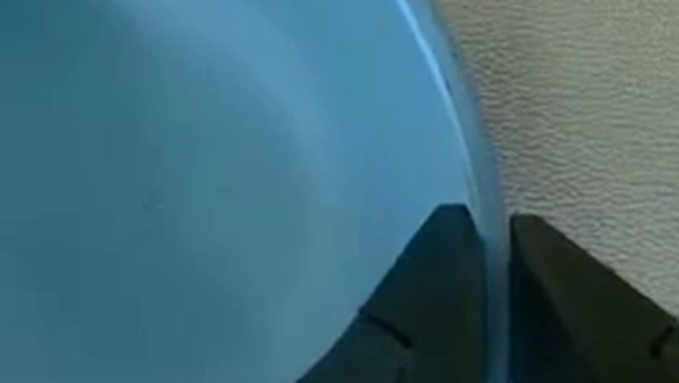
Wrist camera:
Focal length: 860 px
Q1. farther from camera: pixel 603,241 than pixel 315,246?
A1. yes

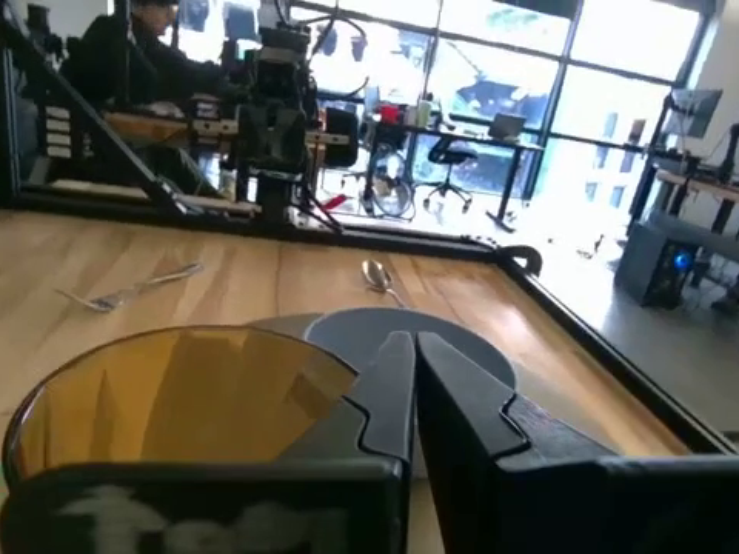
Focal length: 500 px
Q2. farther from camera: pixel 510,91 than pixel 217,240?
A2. yes

